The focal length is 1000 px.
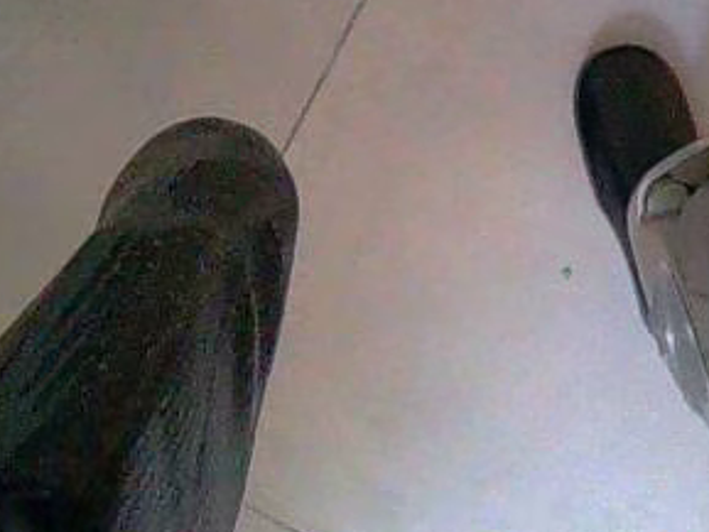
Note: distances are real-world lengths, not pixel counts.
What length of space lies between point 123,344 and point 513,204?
1.870 ft

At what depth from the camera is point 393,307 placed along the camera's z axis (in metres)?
0.657

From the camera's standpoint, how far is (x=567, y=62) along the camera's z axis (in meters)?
0.597

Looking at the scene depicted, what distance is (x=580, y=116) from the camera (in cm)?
59.9

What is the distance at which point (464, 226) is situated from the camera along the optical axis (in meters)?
0.636

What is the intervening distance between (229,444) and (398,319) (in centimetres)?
57.5

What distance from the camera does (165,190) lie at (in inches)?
3.55

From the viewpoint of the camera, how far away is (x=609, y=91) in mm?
582

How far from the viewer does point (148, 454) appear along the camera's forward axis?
0.218 feet

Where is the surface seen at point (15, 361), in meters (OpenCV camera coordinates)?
(-0.021, 0.006, 0.070)

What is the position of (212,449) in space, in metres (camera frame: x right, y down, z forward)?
(-0.010, 0.014, 0.080)

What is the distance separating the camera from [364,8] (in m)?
0.606

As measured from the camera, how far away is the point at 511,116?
61.2cm

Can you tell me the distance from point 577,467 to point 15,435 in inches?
25.26

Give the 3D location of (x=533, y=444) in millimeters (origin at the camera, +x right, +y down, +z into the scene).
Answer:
(119, 118, 671)
